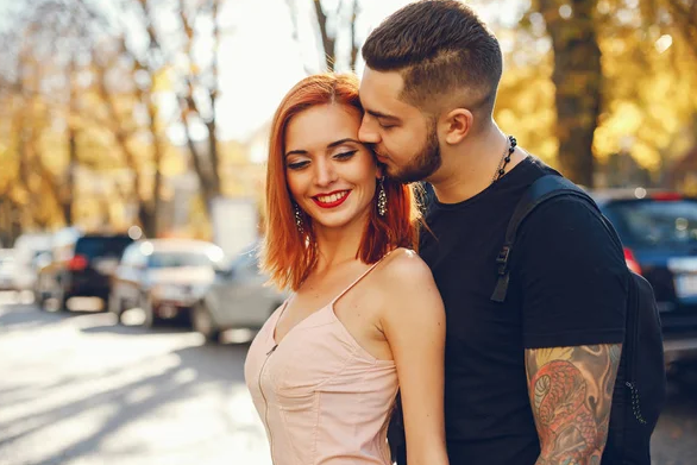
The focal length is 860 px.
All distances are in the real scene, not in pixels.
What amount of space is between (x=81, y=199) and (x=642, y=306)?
216ft

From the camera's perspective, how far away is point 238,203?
25524mm

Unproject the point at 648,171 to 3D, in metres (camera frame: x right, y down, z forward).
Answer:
(19.10, -3.86, 54.91)

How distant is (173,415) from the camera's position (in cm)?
865

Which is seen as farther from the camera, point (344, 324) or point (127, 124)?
point (127, 124)

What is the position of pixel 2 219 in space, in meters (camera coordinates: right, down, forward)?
(-29.93, -1.13, 74.96)

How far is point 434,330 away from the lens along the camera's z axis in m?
2.19

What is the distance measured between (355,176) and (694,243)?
524 centimetres

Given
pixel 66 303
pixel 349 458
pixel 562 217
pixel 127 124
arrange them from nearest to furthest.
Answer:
pixel 562 217 → pixel 349 458 → pixel 66 303 → pixel 127 124

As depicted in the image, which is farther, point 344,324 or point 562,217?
point 344,324

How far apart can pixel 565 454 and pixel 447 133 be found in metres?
0.83

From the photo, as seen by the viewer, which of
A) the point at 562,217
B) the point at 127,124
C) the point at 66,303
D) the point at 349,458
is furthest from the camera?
the point at 127,124

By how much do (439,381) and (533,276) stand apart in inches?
16.5

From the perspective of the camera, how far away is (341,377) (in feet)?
7.59

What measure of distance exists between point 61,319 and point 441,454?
67.5ft

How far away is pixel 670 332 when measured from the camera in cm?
700

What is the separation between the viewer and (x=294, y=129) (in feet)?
8.82

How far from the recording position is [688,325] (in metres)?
7.00

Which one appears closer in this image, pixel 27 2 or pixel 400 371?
pixel 400 371

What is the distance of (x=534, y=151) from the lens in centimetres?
2147

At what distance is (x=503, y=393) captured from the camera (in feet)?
6.87

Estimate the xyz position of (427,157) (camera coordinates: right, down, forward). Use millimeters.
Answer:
(206, -195, 2247)

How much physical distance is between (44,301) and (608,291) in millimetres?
26817
